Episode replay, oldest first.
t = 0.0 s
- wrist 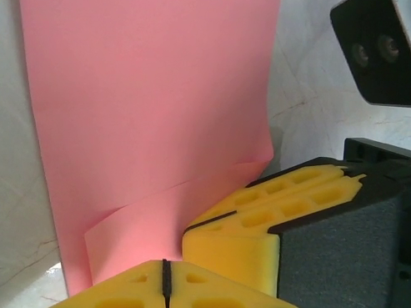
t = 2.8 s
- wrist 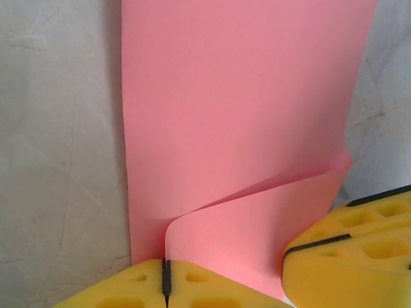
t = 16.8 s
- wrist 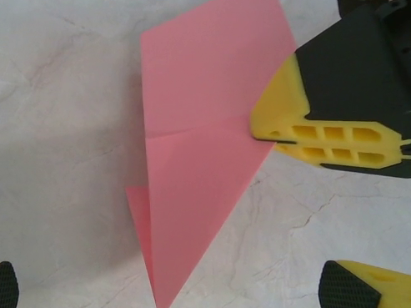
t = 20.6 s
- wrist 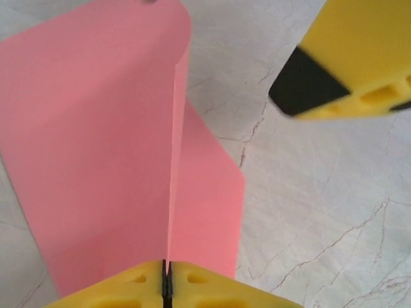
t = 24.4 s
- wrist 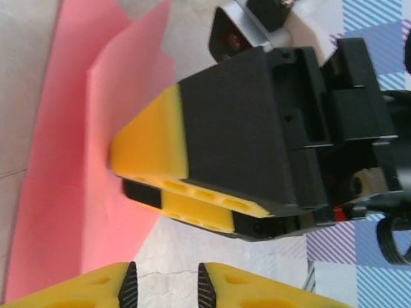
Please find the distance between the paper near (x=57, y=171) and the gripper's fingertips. Distance from the fingertips to the paper near (x=57, y=171): 7.3 centimetres.
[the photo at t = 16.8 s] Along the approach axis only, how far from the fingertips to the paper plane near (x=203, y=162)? The paper plane near (x=203, y=162) lies ahead of the gripper tips, along the gripper axis, by 8.6 centimetres.
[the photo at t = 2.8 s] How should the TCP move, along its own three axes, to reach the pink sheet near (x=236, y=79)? Your fingertips get to the pink sheet near (x=236, y=79) if you move the hand 2.0 centimetres right, 5.0 centimetres up and 2.8 centimetres forward.
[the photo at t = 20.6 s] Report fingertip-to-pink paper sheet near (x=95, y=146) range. The gap from the gripper tips to the pink paper sheet near (x=95, y=146) is around 7.7 centimetres.
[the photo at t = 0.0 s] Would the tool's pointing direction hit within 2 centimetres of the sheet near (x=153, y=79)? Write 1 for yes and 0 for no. 0
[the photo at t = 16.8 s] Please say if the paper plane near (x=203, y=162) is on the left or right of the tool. To reach the paper plane near (x=203, y=162), the hand has to go right.
